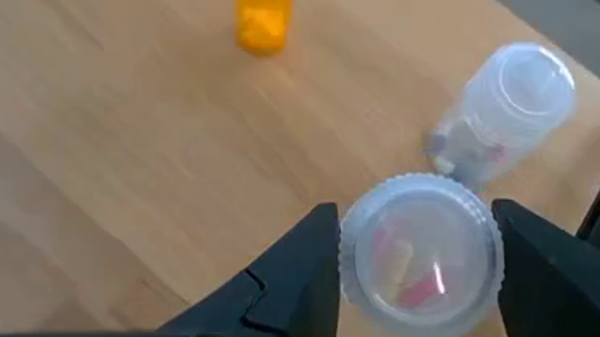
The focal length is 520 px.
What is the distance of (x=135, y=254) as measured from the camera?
187 mm

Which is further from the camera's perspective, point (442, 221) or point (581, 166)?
point (581, 166)

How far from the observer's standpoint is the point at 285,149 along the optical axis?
205mm

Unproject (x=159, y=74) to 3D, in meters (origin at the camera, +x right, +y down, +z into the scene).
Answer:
(-0.054, -0.037, 0.211)

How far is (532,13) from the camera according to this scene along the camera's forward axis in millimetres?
1401

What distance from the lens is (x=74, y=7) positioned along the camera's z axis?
21.7 cm

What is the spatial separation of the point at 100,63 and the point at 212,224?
7.8 cm

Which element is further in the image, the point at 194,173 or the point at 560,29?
the point at 560,29

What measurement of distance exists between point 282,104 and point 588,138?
0.451 feet

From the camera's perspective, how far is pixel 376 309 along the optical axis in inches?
3.76

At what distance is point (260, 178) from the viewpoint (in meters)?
0.20

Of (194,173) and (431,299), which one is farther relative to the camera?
(194,173)

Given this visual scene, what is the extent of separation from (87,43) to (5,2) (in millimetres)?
36

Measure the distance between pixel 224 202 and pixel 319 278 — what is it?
0.391ft

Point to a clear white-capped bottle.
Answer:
[420, 251]

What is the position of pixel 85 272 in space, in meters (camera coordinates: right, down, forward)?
(-0.123, 0.060, 0.325)

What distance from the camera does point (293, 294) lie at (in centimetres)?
6.9

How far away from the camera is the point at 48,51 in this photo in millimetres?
210
